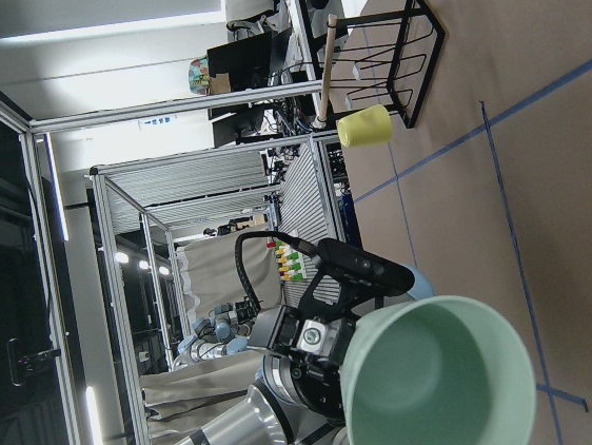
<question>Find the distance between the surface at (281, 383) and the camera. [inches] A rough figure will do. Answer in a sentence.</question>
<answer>The depth is 16 inches.</answer>
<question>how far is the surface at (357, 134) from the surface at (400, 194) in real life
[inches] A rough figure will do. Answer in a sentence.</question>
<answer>It's about 11 inches.</answer>
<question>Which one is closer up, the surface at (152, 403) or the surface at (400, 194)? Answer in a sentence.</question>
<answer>I'd say the surface at (400, 194).</answer>
